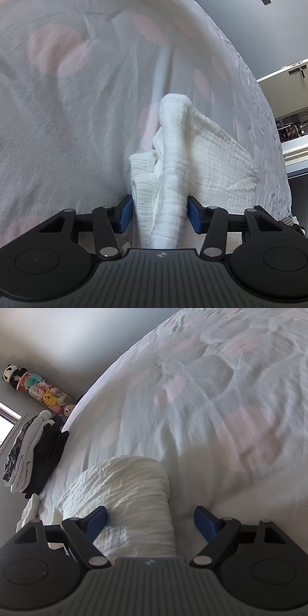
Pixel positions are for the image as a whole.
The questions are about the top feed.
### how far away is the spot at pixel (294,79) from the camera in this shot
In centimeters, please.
142.6

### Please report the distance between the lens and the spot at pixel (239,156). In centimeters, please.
17.9

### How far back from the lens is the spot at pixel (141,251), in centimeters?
6.1

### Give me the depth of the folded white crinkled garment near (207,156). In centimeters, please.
17.3

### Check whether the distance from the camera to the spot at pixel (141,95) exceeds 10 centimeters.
yes

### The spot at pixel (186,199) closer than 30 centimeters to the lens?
yes

